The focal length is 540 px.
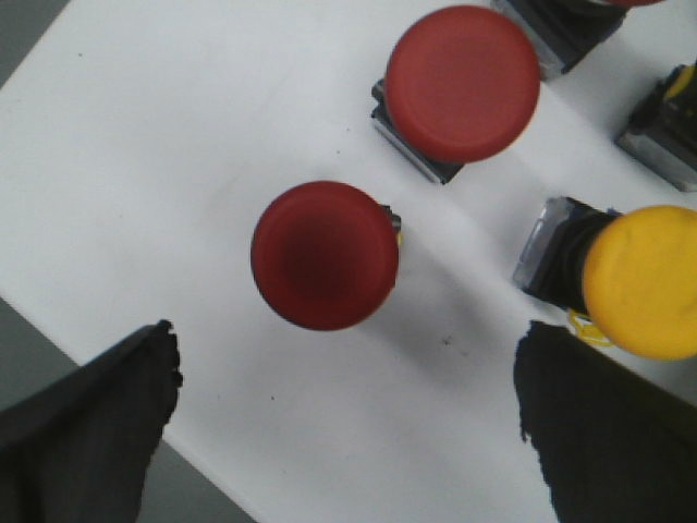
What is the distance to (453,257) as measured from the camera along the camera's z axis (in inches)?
8.37

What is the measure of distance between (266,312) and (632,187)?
15.1 cm

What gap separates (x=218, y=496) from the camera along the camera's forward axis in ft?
0.727

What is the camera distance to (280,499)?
8.66 inches

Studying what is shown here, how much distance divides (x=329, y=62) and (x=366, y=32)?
0.060 feet

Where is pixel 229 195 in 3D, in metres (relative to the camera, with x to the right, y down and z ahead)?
(-0.048, -0.018, 0.215)

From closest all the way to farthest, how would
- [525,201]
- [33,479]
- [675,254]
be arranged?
[33,479], [675,254], [525,201]

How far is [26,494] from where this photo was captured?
64 millimetres

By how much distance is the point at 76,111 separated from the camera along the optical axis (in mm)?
216

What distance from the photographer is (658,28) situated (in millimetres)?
205

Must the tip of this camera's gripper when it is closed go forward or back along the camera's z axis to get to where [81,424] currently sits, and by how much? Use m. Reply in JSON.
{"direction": "back", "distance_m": 0.039}

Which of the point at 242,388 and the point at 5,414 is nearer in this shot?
the point at 5,414

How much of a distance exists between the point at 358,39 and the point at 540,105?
0.075 meters

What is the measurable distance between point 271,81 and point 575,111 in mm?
118

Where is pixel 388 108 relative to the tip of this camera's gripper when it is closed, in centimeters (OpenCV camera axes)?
(1.0, -6.7, 2.2)

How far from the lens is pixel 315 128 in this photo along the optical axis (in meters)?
0.212

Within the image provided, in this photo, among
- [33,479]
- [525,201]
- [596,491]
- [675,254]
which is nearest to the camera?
[33,479]

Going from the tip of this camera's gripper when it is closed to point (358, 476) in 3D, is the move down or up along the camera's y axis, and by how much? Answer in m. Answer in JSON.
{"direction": "down", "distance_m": 0.063}

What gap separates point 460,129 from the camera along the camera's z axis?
13.4 cm

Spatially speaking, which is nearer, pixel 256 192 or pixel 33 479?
pixel 33 479

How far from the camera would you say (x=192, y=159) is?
0.215 metres

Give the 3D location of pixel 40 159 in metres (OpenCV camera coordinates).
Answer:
(-0.124, -0.032, 0.217)

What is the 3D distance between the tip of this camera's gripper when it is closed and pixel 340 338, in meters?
0.100

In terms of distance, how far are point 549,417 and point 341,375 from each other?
0.122 m

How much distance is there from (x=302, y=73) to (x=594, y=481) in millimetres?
171

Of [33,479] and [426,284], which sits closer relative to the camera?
[33,479]

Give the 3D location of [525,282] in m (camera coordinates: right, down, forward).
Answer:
(0.063, 0.016, 0.193)
